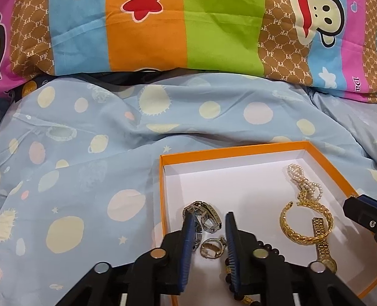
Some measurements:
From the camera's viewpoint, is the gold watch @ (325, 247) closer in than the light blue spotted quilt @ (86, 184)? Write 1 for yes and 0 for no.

1

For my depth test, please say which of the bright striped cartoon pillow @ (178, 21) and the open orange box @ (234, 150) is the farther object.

The bright striped cartoon pillow

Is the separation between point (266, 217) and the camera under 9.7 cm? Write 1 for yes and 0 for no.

0

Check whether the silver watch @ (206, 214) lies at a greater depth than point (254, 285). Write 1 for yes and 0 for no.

1

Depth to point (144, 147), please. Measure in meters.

0.236 m

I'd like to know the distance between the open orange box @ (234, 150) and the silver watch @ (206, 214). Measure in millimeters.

88 mm

